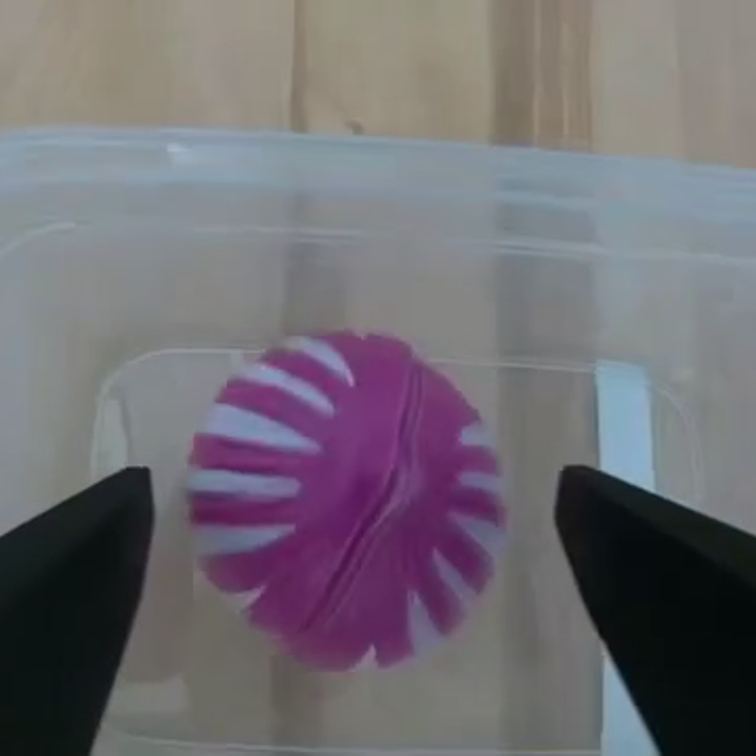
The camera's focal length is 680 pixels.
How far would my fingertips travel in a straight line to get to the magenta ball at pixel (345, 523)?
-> 0.006 m.
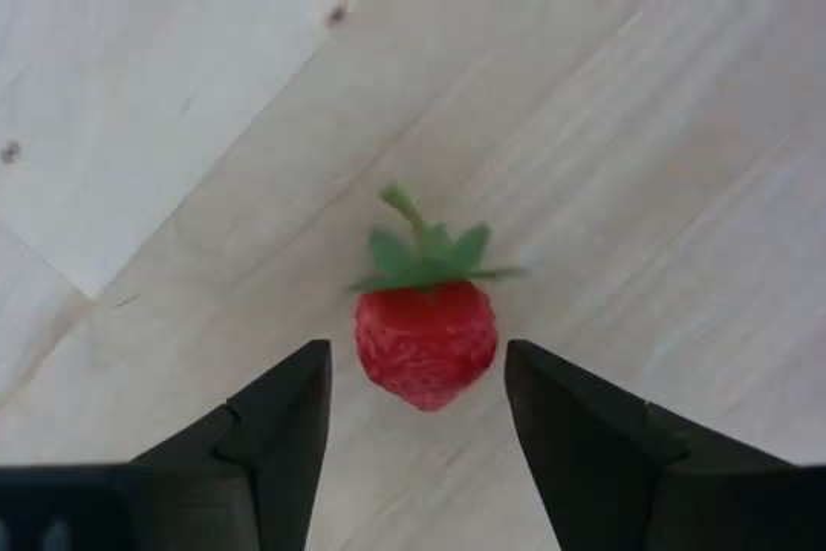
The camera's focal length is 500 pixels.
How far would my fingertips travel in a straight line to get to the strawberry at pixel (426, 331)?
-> 0.012 m.
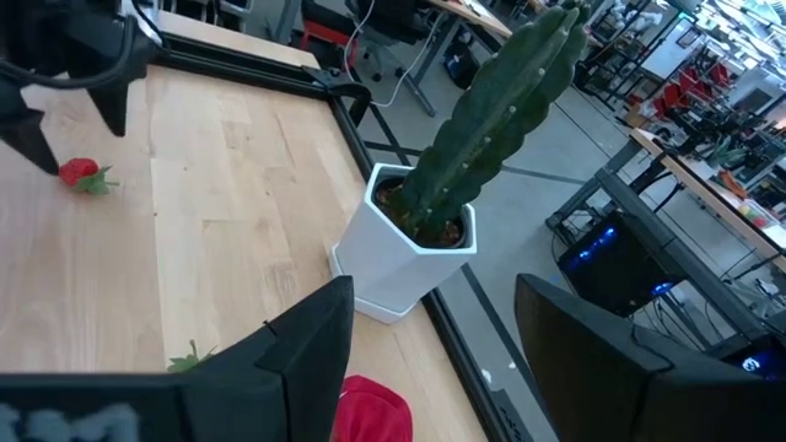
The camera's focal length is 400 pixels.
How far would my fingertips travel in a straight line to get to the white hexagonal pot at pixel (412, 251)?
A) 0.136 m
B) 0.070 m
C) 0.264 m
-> C) 0.264 m
